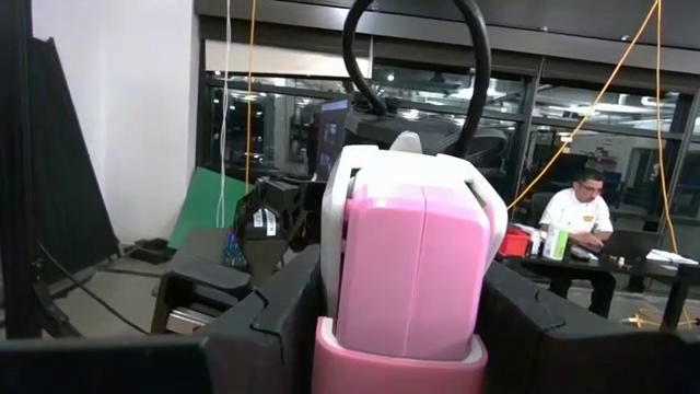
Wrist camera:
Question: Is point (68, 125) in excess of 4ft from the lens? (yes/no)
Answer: Yes.

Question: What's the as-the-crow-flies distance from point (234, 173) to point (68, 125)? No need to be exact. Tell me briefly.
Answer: Around 5ft, point to point.

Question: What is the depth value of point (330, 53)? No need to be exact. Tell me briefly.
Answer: Maybe 13ft.

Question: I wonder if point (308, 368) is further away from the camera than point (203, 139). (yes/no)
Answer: No.

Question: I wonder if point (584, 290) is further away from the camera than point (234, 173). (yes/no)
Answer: No.

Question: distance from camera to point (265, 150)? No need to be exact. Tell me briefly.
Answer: Close to 13ft.

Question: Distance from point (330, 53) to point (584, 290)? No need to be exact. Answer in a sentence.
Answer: My estimate is 11ft.

